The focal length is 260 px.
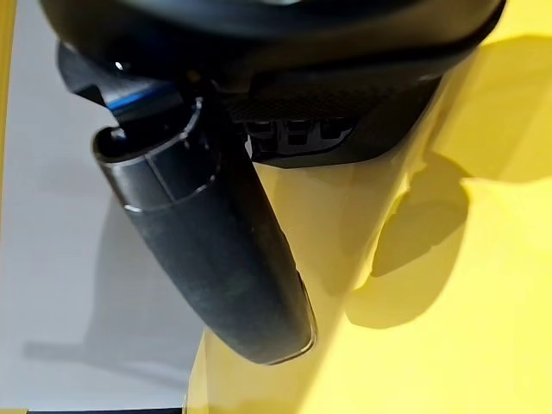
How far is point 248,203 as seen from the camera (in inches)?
2.43

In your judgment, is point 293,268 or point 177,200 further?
point 293,268

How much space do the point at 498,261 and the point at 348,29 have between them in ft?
0.329

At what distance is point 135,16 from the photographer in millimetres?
39

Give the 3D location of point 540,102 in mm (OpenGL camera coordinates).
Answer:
(95, 40, -93)

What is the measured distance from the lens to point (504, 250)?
9.5 cm

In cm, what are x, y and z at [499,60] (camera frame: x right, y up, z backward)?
(9.2, 6.3, -10.8)

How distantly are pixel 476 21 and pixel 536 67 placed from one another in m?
0.082

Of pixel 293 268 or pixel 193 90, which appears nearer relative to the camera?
pixel 193 90

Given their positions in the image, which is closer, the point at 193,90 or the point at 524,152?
the point at 193,90

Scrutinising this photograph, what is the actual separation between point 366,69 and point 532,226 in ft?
0.280

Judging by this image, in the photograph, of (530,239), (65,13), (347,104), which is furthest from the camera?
(530,239)

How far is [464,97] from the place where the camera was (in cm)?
11.8

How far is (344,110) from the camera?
68mm

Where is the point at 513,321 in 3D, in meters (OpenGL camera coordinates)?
(0.082, -0.037, -0.090)

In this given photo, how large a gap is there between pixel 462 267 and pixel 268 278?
0.087 metres

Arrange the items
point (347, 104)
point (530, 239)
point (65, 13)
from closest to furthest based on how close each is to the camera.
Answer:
point (65, 13), point (347, 104), point (530, 239)

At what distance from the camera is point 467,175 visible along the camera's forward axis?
0.111 m

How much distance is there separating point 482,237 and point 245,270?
0.096m

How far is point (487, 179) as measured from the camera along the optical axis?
0.104 metres

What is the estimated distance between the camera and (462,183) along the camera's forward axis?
112 millimetres

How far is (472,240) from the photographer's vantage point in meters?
0.105
